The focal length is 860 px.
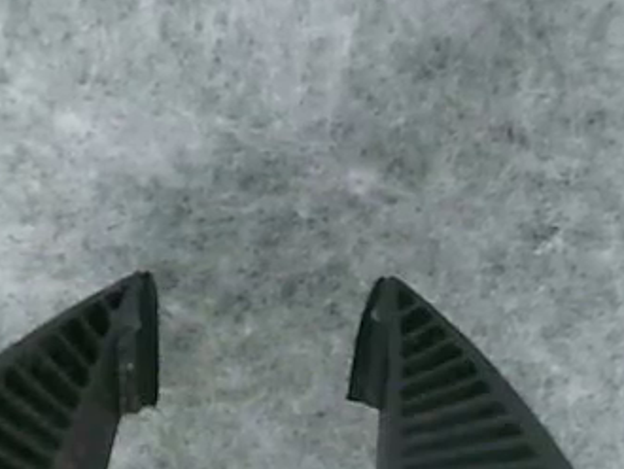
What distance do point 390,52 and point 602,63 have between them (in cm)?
3.8

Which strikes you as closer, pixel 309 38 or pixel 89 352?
pixel 89 352

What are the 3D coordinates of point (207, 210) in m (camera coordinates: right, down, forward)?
(-0.017, -0.004, 0.142)

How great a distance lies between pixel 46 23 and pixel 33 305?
0.046m

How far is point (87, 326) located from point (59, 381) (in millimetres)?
10

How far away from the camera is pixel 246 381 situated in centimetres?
14.8

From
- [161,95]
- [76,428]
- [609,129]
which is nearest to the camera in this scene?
[76,428]

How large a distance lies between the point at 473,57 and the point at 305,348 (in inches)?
2.24

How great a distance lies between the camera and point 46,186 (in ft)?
0.443

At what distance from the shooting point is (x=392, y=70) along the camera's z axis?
0.146 m

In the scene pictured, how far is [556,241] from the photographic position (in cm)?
15.8

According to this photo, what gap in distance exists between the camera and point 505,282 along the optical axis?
157 millimetres

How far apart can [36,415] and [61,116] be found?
55mm

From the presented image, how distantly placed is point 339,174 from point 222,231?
0.022 meters

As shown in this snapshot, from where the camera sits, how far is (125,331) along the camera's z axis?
11.3 cm

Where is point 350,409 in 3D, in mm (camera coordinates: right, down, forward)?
(6, 30, 153)

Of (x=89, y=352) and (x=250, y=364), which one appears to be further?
(x=250, y=364)

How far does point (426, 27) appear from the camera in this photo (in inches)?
5.76

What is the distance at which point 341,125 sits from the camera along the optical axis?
14.5 cm

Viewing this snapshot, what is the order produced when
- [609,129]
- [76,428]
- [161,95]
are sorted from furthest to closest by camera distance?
1. [609,129]
2. [161,95]
3. [76,428]

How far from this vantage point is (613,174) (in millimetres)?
159

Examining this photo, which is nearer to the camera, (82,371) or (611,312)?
(82,371)

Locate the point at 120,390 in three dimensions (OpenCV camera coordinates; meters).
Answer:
(-0.026, 0.021, 0.116)
